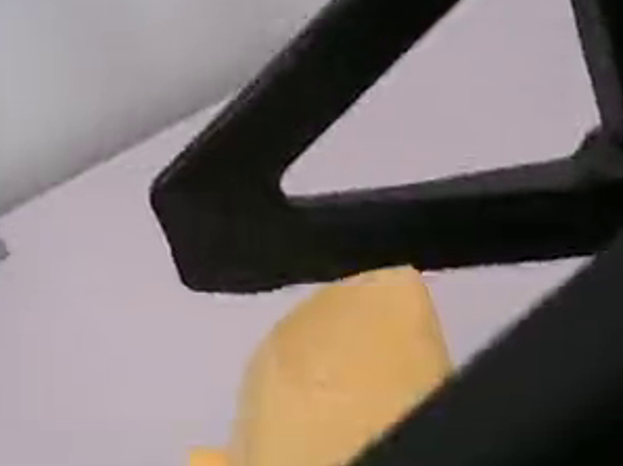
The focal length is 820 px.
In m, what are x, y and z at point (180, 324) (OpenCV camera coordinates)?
(-0.060, 0.042, 0.374)

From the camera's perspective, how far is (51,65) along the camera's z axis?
17.18 inches

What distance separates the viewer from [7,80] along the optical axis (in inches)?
16.66

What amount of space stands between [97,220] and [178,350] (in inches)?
4.02

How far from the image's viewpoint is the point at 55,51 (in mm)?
434

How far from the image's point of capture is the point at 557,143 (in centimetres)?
46.0

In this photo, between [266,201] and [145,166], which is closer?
[266,201]

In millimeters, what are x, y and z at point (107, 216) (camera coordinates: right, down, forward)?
(-108, -9, 430)

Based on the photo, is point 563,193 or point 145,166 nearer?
point 563,193

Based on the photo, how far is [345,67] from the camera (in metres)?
0.10

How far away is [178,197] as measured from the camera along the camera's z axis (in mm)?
97

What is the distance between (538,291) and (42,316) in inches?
9.11

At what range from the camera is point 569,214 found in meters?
0.11

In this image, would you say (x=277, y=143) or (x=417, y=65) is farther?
(x=417, y=65)

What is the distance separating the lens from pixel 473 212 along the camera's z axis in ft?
0.36

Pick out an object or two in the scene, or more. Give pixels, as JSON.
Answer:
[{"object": "yellow block", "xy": [327, 387]}]

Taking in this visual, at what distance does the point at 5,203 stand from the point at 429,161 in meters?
0.24
